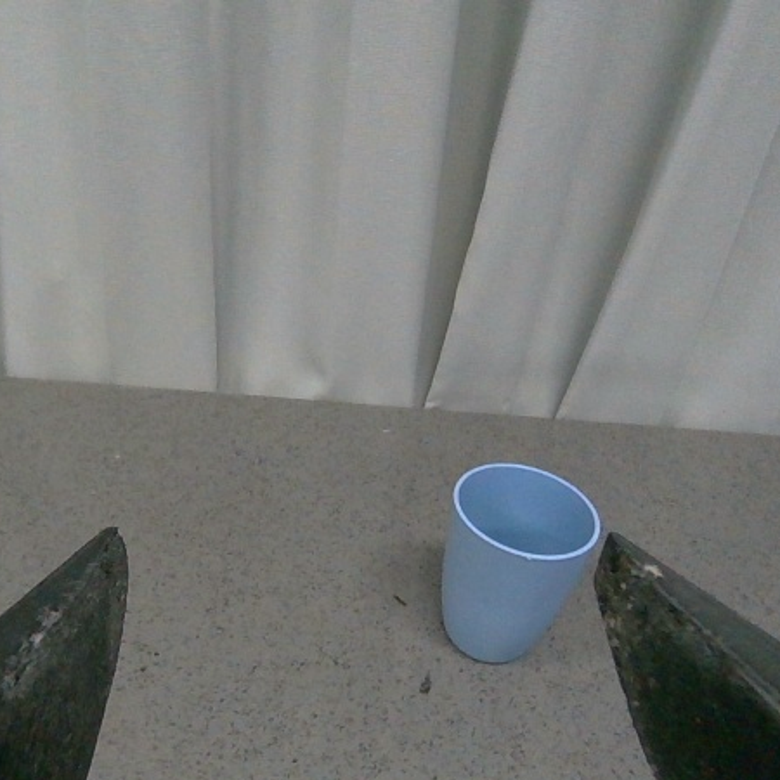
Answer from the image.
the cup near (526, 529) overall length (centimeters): 11.5
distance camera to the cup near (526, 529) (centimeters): 42.5
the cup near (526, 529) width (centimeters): 7.1
